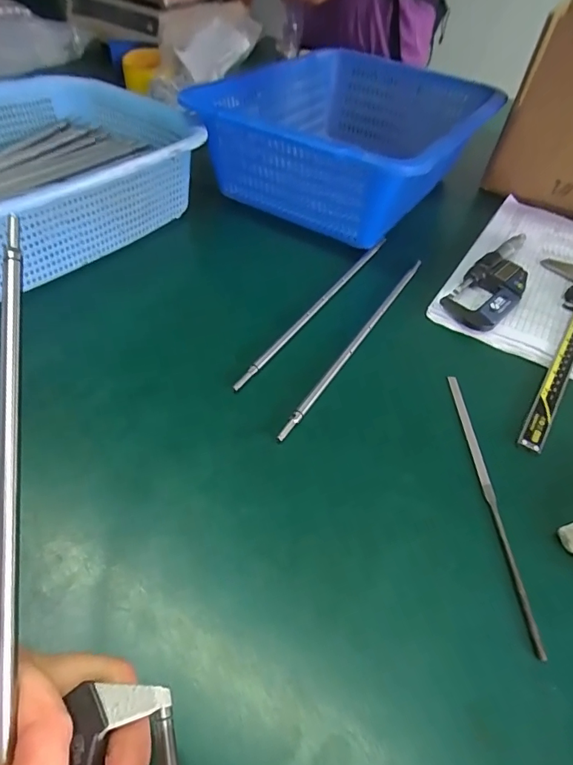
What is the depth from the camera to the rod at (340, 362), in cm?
38.9
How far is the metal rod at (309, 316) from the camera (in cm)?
41.9
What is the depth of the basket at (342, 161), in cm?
54.3
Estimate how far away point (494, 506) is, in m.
0.292
